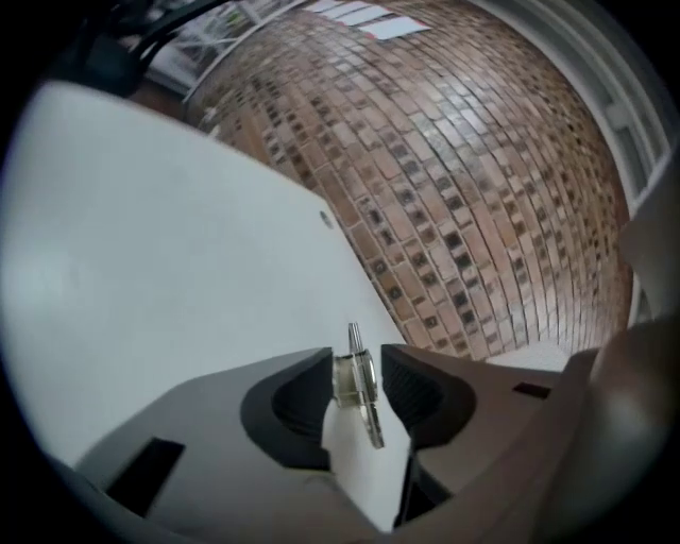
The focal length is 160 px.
depth to the surface at (452,230):
42 centimeters.
deeper of the surface at (481,273) and the surface at (291,343):
The surface at (481,273).
shallower of the surface at (430,158) and the surface at (265,198):
The surface at (265,198).
the surface at (451,169) distance from viewpoint:
38 centimeters.
the surface at (489,329) depth estimate:
43 centimeters.
true distance the surface at (430,158) to the surface at (481,273):
39 centimeters.
